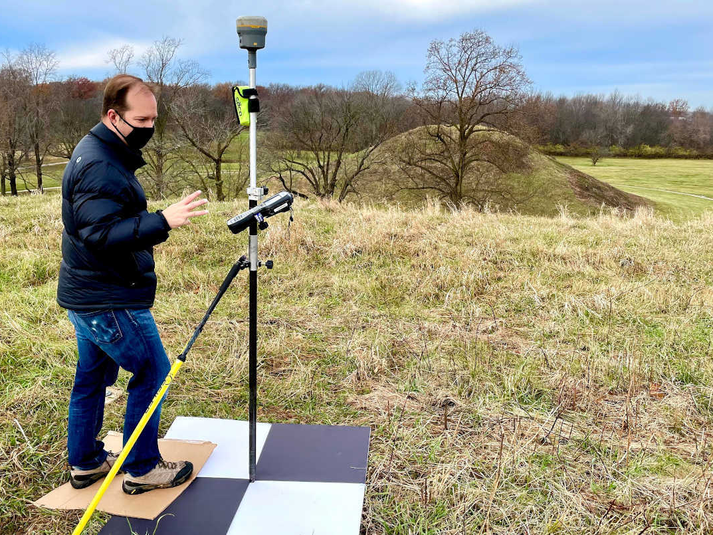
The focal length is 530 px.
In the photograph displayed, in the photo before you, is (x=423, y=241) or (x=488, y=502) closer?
(x=488, y=502)

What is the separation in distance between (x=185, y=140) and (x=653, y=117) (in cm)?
6628

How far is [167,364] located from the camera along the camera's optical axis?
277cm

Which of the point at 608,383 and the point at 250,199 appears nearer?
the point at 250,199

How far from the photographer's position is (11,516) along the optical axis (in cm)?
271

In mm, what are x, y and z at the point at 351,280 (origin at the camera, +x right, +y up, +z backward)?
(-68, -166, -6627)

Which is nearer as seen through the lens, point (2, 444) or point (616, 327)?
point (2, 444)

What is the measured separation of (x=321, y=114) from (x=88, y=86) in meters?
24.8

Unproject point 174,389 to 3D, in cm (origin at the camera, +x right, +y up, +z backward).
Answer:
(-147, -98, -413)

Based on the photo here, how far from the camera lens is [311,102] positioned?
41.7m

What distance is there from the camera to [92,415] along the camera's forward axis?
2.82 m

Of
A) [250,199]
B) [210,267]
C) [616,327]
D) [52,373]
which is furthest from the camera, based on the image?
[210,267]

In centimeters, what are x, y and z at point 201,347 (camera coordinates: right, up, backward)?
(-144, -74, -479)

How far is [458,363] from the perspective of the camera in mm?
4568

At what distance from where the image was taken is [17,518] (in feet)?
8.89

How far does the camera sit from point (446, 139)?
35.6 metres

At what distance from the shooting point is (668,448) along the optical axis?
3.52 m

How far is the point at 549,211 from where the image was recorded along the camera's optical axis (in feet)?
115

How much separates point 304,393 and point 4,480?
6.74 ft

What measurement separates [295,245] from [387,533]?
5.29 metres

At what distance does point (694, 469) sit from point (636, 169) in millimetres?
65962

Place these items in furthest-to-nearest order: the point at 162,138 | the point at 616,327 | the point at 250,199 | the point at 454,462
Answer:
the point at 162,138 → the point at 616,327 → the point at 454,462 → the point at 250,199

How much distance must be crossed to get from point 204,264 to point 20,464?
435cm
